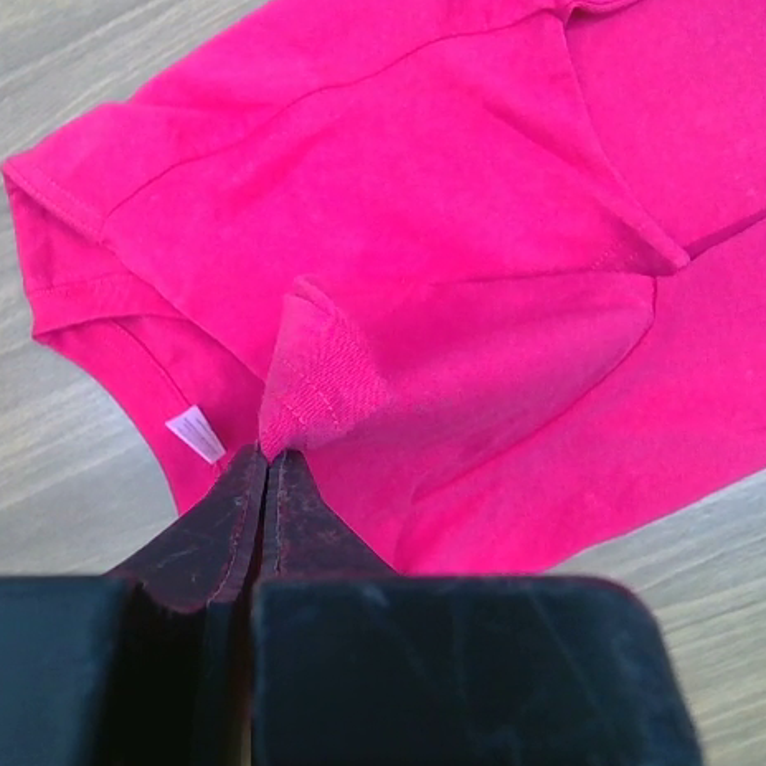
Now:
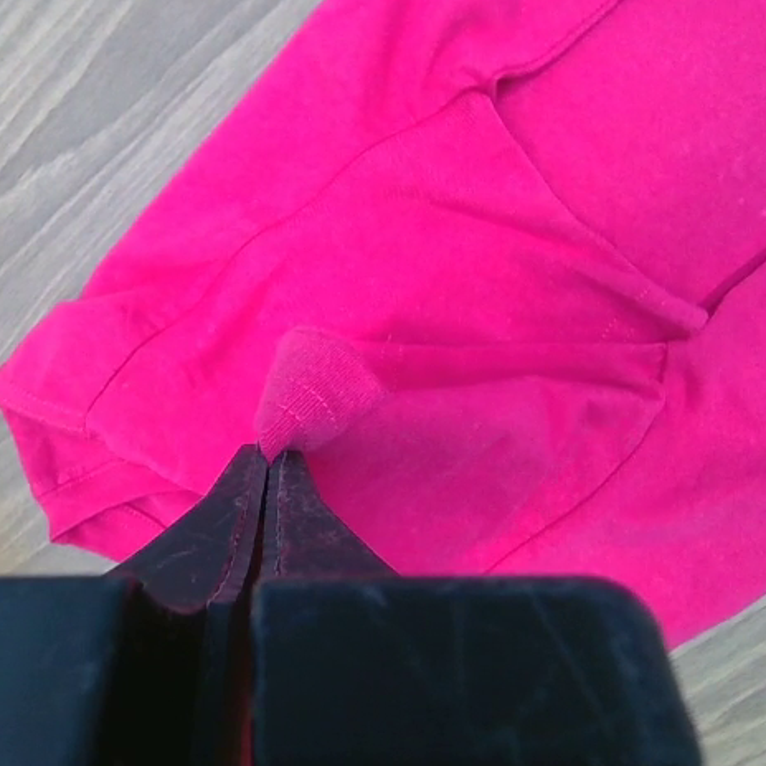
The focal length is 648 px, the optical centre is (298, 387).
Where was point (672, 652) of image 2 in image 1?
[578, 551]
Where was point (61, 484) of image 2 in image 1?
[56, 285]
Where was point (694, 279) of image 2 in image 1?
[682, 230]
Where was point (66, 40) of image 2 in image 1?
out of view
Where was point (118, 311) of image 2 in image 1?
[165, 124]
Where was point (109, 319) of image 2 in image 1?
[155, 130]
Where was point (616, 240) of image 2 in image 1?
[629, 183]
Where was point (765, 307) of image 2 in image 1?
[731, 270]
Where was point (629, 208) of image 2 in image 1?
[647, 158]
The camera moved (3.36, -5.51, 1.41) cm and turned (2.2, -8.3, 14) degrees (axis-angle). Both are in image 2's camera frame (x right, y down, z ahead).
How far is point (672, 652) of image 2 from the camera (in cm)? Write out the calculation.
In image 1: (578, 551)
Lens distortion: small
Corrected for the turn = (578, 551) rotated by (-2.2, 8.3, -14) degrees = (739, 501)
Shift in y = 501 - 652 = -151 px
Pixels from centre = 501 - 387 = 114 px
Depth = (focal length * move down - pixels from centre * move ahead) / shift = (648 * (-5.51) - 114 * 1.41) / (-151) = (-3570.48 - 160.74) / (-151) = -3731.22 / (-151) = 24.7 cm
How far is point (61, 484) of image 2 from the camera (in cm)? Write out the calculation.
In image 1: (56, 285)
Lens distortion: small
Corrected for the turn = (56, 285) rotated by (-2.2, 8.3, -14) degrees = (145, 361)
Shift in y = 361 - 484 = -123 px
Pixels from centre = 361 - 387 = -26 px
Depth = (focal length * move down - pixels from centre * move ahead) / shift = (648 * (-5.51) - (-26) * 1.41) / (-123) = (-3570.48 - (-36.66)) / (-123) = -3533.82 / (-123) = 28.7 cm
